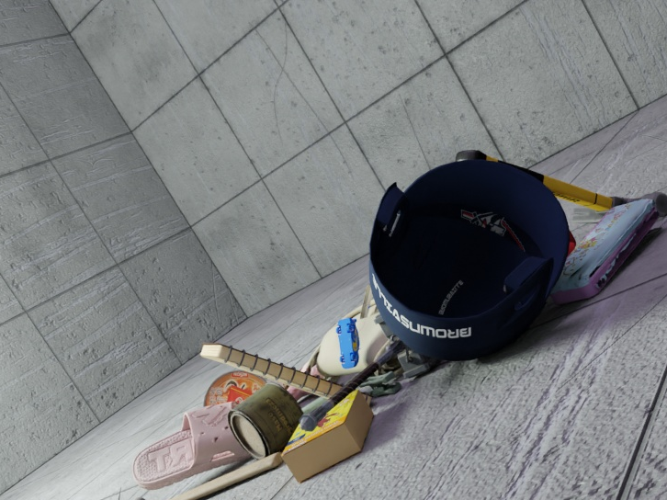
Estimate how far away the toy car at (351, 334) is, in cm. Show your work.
Edges: (361, 305), (353, 367)
True size across the line of sight ≈ 9.2 cm
Size in the image = √((361 − 353)² + (367 − 305)²) = 63 px
Focal length ≈ 840 px
Depth = focal length × true size / size in the image = 840 × 9.2 / 63 = 122.7 cm
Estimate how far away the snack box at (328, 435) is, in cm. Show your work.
Edges: (287, 467), (372, 410)
True size across the line of sight ≈ 12.7 cm
Size in the image = √((372 − 287)² + (467 − 410)²) = 102 px
Depth = focal length × true size / size in the image = 840 × 12.7 / 102 = 104.6 cm
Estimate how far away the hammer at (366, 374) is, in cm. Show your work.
Edges: (299, 425), (417, 353)
True size across the line of sight ≈ 17.2 cm
Size in the image = √((417 − 299)² + (425 − 353)²) = 138 px
Depth = focal length × true size / size in the image = 840 × 17.2 / 138 = 104.7 cm
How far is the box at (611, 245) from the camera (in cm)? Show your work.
Edges: (644, 199), (560, 303)
True size across the line of sight ≈ 17.8 cm
Size in the image = √((644 − 560)² + (303 − 199)²) = 134 px
Depth = focal length × true size / size in the image = 840 × 17.8 / 134 = 111.6 cm
